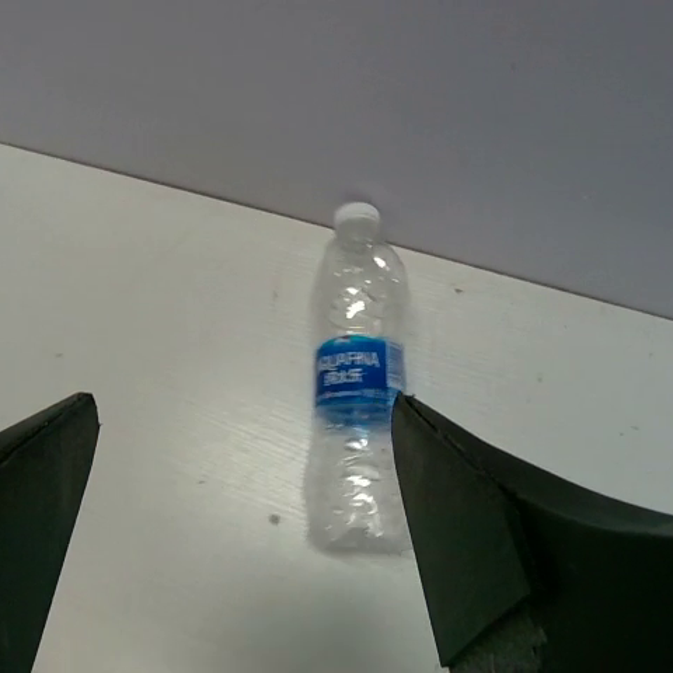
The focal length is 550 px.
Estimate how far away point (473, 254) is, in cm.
38.8
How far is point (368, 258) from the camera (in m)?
0.360
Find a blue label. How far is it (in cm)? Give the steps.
Position in the image: (358, 368)
Edges: (316, 372), (404, 372)
Apparent size = 404 - 316 = 88 px
Real size: about 5.3 cm
Depth = focal length * real size / apparent size = 550 * 5.3 / 88 = 33.1 cm
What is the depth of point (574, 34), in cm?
22.5
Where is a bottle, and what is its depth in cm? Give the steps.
Position in the image: (361, 293)
Edges: (355, 203), (357, 550)
Apparent size = sqrt((357 - 355)^2 + (550 - 203)^2) = 347 px
Real size: about 23.0 cm
Depth = focal length * real size / apparent size = 550 * 23.0 / 347 = 36.5 cm
